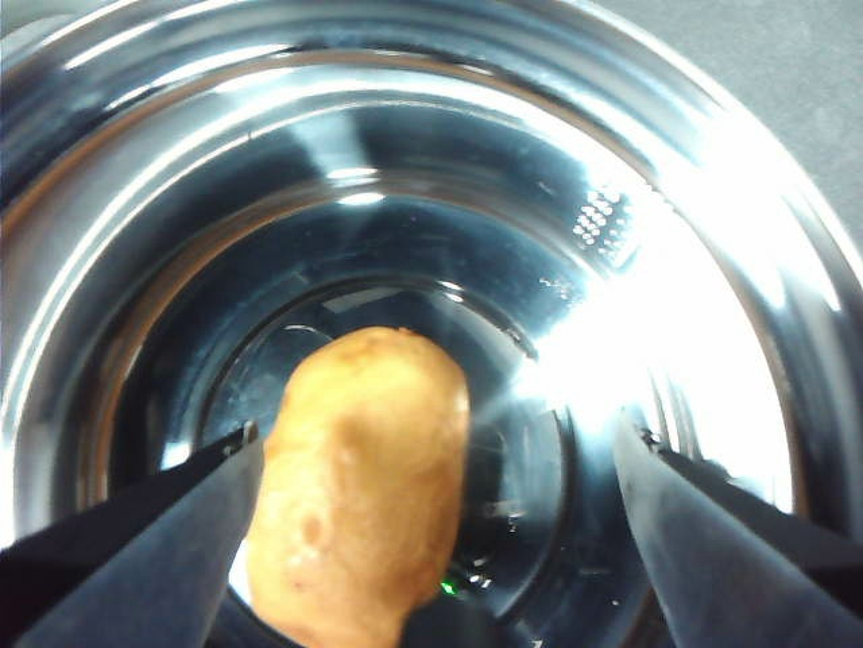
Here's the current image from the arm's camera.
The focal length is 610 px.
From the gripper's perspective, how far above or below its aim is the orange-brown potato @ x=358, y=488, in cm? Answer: down by 1.6
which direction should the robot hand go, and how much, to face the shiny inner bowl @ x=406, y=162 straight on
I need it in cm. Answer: left by 1.1 and up by 5.0
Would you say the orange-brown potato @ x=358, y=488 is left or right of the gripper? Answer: left
